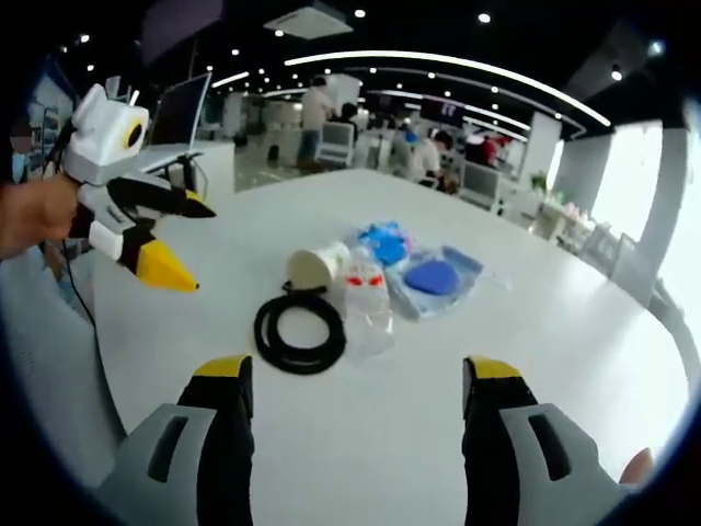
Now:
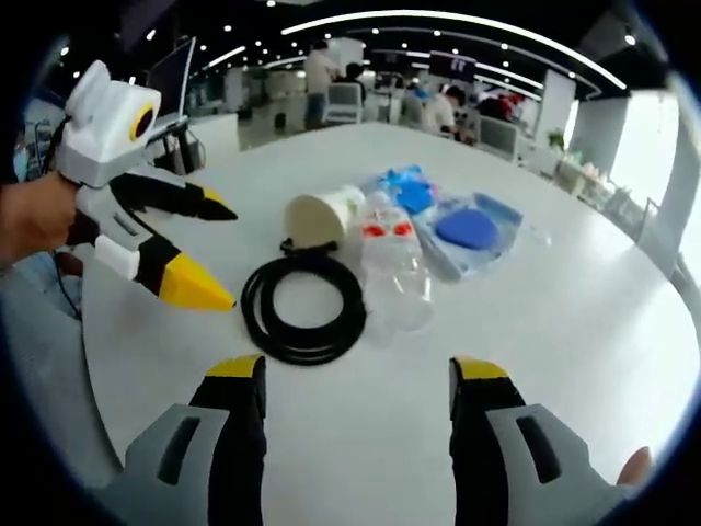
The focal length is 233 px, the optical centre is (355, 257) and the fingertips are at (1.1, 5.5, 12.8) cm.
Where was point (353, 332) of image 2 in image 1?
[335, 353]
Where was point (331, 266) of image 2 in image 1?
[321, 305]
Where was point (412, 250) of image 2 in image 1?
[381, 297]
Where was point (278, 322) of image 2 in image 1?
[280, 342]
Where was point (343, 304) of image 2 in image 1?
[329, 333]
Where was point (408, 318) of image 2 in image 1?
[375, 345]
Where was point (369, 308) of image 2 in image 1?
[348, 336]
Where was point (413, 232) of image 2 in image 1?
[383, 283]
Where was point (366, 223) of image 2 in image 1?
[349, 274]
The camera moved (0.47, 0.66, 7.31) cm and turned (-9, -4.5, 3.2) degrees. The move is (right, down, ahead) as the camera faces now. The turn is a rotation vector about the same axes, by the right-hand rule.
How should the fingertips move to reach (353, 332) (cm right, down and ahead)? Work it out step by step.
Match in image 1: (335, 353)
Lens distortion: too large to triangulate
Depth by eye ≈ 17.7 cm
Right of the camera = (x - centre x) × depth / focal length = (353 - 355) × 17.7 / 233 = -0.2 cm
Down from the camera = (y - centre y) × depth / focal length = (332 - 257) × 17.7 / 233 = 5.7 cm
From the fingertips = (right, down, depth) - fingertips = (-0.2, 5.7, 17.7) - (1.1, 5.5, 12.8) = (-1.3, 0.2, 4.9) cm
Between the fingers? no
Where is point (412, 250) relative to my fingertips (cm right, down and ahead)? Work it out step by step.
Match in image 1: (381, 297)
Lens distortion: small
With the camera's turn undone = (381, 297) rotated by (9, 4.5, -3.2) degrees = (400, 258)
Disparity in x = 400 - 412 = -12 px
Pixels from centre = 400 - 355 = 45 px
Depth = (focal length × move right - pixels from centre × move ahead) / disparity = (233 × 0.47 - 45 × 7.31) / (-12) = (109.51 - 328.95) / (-12) = -219.44 / (-12) = 18.3 cm
Right of the camera ≈ 4.6 cm
Down from the camera ≈ -0.6 cm
From the fingertips = (right, down, depth) - fingertips = (4.6, -0.6, 18.3) - (1.1, 5.5, 12.8) = (3.5, -6.1, 5.5) cm
Between the fingers? no
